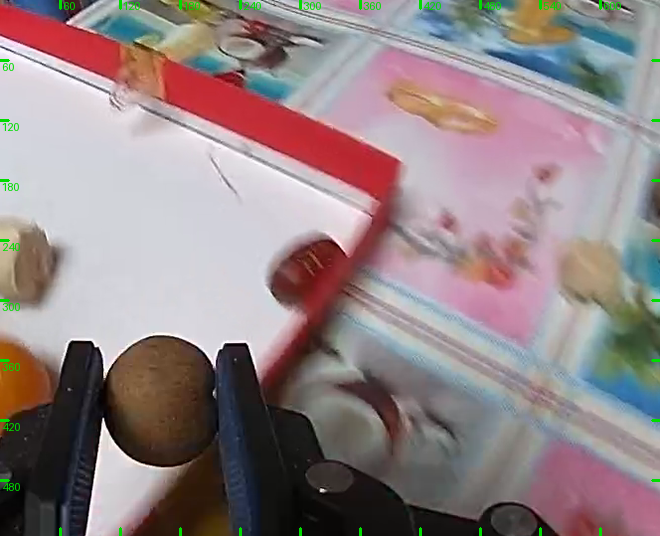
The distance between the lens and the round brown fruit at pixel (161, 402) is 0.11 m.
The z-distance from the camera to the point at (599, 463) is 0.17 m.
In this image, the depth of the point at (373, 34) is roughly 0.31 m.
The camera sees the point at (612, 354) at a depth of 0.19 m.
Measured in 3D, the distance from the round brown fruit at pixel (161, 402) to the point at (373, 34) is 0.25 m.
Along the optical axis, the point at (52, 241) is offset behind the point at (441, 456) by 0.03 m.
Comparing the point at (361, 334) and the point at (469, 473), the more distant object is the point at (361, 334).
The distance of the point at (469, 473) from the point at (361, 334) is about 0.06 m.
